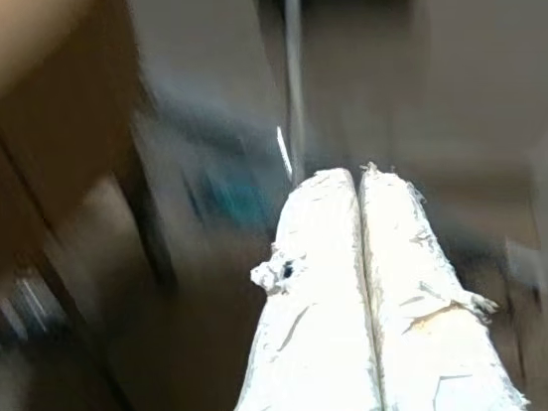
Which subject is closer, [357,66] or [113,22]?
[113,22]

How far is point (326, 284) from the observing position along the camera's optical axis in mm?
84

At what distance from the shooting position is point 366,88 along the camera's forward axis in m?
0.821

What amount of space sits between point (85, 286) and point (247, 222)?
10.44 inches

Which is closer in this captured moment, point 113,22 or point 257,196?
point 113,22

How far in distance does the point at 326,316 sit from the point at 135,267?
0.869 meters

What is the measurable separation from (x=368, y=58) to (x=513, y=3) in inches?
6.86

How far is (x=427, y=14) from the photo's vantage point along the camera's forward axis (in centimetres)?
71.6

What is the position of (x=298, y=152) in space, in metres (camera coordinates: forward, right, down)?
(0.850, 0.033, -0.069)

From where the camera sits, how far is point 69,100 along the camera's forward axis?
379 mm

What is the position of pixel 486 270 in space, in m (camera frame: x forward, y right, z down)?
(0.871, 0.294, 0.091)

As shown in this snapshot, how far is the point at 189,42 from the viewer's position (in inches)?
30.84

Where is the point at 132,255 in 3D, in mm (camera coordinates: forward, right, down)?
(933, -203, 74)

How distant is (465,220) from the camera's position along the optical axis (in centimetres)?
92.6

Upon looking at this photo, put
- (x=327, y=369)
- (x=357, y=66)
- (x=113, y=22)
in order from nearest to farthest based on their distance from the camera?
(x=327, y=369) < (x=113, y=22) < (x=357, y=66)

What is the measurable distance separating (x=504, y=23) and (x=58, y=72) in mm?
534

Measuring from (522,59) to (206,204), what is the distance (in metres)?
0.422

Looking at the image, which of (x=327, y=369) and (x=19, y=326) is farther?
(x=19, y=326)

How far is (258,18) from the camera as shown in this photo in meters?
0.743

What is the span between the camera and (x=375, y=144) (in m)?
0.908

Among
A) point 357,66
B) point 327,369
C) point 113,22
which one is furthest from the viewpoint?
point 357,66

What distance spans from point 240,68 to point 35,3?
19.18 inches

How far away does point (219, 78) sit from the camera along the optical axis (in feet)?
2.719
